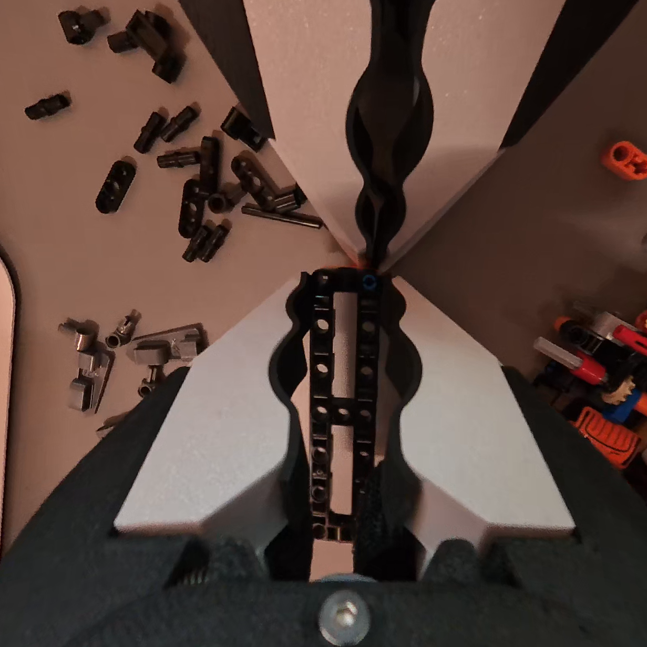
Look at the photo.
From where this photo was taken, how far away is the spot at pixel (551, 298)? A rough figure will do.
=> About 0.16 m.
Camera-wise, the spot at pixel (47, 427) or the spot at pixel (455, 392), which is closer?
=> That's the spot at pixel (455, 392).
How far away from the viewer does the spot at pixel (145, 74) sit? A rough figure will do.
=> 0.17 m or so.
